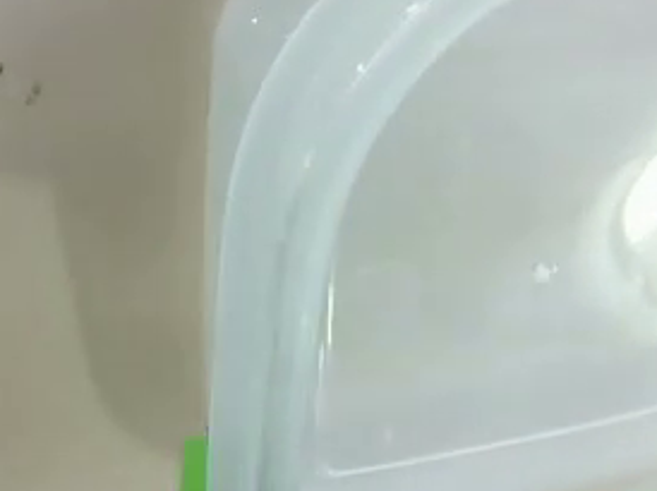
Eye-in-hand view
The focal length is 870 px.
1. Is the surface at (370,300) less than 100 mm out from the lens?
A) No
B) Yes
A
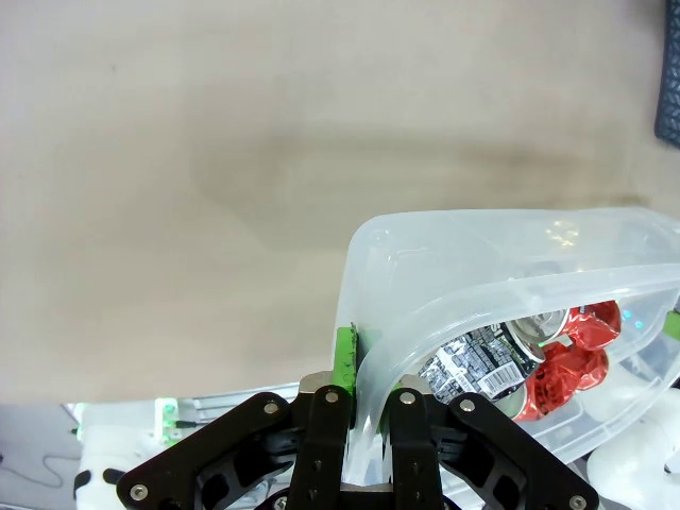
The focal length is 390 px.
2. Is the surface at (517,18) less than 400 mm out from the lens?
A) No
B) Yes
B
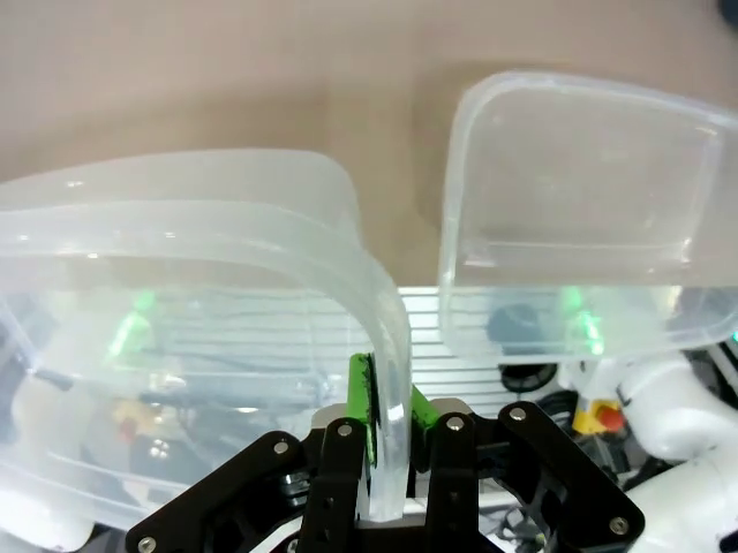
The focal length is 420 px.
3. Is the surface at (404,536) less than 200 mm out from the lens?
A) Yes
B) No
A
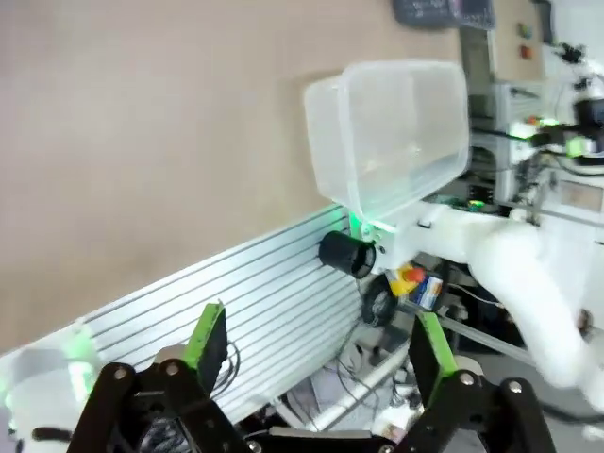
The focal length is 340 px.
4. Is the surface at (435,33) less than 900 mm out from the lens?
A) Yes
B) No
A
